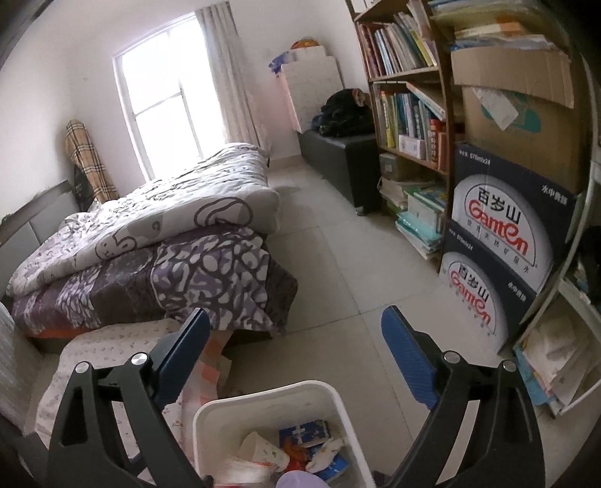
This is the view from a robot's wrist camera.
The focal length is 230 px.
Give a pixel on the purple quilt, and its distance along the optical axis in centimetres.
column 169, row 263, 48 cm

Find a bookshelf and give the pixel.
column 406, row 113

